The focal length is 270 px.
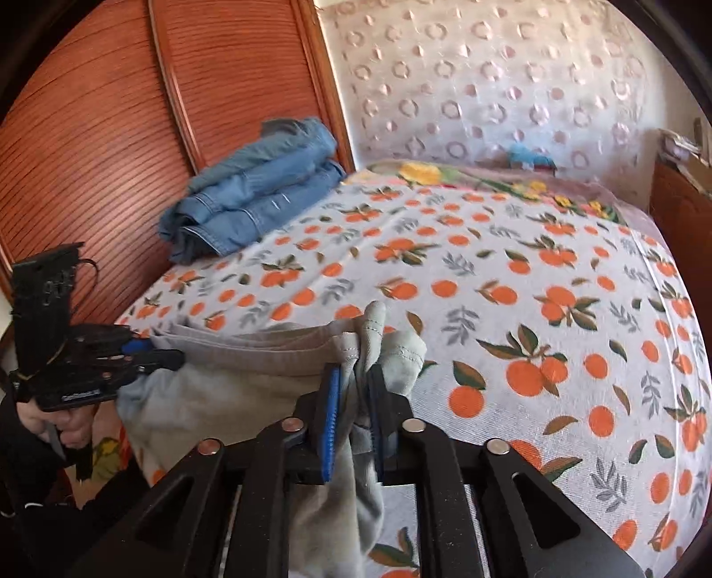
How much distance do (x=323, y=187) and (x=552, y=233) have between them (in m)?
0.33

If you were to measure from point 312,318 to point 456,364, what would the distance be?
0.11 metres

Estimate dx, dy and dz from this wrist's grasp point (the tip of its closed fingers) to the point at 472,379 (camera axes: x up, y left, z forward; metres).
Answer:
(-0.008, -0.069, 0.021)

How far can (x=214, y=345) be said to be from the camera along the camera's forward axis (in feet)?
0.64

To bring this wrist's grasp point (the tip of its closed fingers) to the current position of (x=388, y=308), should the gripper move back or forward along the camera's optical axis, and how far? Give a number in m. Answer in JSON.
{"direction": "forward", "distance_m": 0.082}

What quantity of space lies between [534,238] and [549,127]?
1.72 m

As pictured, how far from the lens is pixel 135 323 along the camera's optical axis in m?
0.28

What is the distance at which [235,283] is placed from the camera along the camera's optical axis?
283mm

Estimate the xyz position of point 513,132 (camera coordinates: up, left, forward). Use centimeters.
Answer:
(106.4, -99.4, 129.2)

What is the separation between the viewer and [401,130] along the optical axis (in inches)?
61.37

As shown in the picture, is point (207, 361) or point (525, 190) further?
point (525, 190)

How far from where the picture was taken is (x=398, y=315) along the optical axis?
20.4cm

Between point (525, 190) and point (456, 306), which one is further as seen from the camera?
point (525, 190)

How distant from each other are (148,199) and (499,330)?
89.7cm

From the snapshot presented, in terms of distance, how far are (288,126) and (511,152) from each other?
5.448ft

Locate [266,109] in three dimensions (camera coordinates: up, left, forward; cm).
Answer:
(76.2, 34.2, 86.5)

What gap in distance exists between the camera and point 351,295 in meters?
0.23

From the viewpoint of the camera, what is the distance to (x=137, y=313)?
303 millimetres

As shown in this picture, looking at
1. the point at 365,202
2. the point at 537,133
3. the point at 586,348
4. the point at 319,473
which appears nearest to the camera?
the point at 319,473

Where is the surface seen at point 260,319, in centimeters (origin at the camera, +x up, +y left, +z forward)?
(-1.4, 7.9, 22.8)

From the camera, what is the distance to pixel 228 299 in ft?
0.86

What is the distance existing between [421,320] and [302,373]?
90 millimetres

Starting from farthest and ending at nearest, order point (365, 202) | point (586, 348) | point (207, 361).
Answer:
point (365, 202)
point (207, 361)
point (586, 348)

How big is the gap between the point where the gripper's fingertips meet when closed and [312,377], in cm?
4.5

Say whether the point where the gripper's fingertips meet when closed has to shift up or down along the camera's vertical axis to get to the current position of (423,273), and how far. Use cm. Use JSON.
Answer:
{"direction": "up", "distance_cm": 6.2}

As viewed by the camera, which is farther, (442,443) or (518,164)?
(518,164)

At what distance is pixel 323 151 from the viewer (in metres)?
0.39
